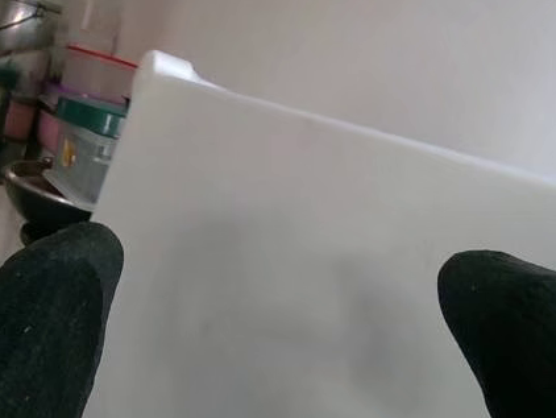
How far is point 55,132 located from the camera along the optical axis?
1.097m

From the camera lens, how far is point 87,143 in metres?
1.002

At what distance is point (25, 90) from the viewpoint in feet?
3.749

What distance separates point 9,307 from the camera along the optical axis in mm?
66

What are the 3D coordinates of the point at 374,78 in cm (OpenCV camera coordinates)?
(15.8, -21.4, 87.5)

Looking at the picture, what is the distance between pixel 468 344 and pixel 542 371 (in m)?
0.020

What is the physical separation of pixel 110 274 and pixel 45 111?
3.887 ft

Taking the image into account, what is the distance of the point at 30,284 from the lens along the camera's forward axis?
0.071 meters

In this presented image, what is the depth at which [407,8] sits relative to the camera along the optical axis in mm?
851

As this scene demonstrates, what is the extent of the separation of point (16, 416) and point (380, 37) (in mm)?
893

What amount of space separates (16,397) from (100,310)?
0.092ft

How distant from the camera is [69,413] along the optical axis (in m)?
0.072

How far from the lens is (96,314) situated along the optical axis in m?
0.083

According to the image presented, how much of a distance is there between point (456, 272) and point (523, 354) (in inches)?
0.93

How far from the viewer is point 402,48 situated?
85.2 cm

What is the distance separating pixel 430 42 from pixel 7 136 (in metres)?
0.880

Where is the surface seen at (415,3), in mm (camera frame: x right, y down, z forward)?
(219, -328, 845)

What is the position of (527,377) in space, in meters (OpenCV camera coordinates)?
(0.035, 0.024, 0.078)
